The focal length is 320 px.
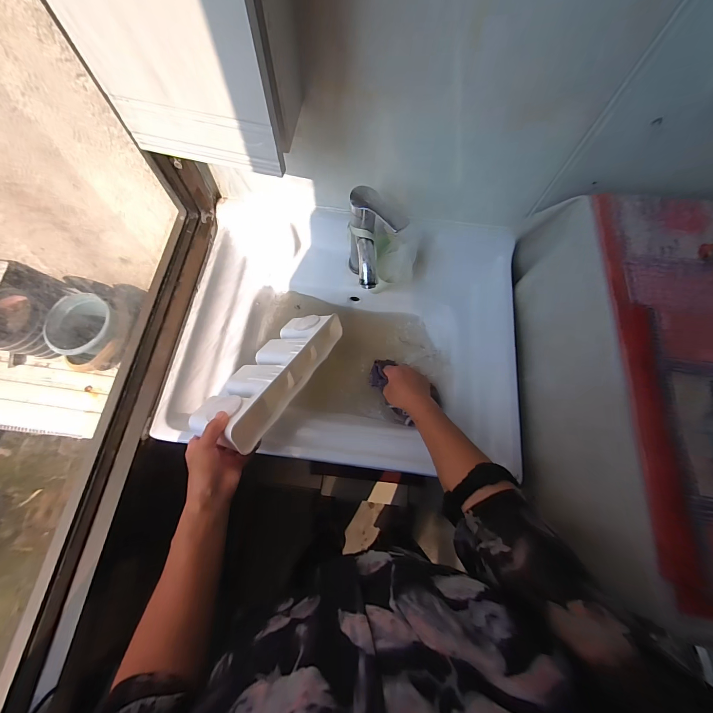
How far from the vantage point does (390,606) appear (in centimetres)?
25.2

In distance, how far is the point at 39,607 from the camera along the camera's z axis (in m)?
0.416

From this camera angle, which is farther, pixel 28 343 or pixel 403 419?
pixel 28 343

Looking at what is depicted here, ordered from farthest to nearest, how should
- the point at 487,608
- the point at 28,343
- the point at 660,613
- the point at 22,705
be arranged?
the point at 28,343
the point at 22,705
the point at 660,613
the point at 487,608

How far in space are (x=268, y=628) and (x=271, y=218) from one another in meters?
0.653

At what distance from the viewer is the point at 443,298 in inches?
26.18

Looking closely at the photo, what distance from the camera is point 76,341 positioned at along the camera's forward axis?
3.258 ft

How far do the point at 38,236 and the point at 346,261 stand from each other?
0.936m

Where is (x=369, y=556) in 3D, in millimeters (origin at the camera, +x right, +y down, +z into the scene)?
(13, 219, 355)

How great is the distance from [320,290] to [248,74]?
41.5 centimetres

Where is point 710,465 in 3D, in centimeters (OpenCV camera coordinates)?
(36.9, 11.3, 34.5)

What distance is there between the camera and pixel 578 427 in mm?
453

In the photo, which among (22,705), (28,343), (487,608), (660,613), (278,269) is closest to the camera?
(487,608)

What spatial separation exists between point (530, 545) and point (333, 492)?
94.5cm

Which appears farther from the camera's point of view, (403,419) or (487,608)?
(403,419)

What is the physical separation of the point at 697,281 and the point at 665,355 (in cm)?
14.6

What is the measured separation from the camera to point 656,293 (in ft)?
1.405

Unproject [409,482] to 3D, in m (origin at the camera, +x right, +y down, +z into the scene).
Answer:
(0.184, 0.446, 1.143)

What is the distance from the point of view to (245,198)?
63.1cm

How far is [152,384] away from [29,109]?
51.7 centimetres

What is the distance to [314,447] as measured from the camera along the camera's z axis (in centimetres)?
56.1

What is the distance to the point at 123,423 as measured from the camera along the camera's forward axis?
19.58 inches
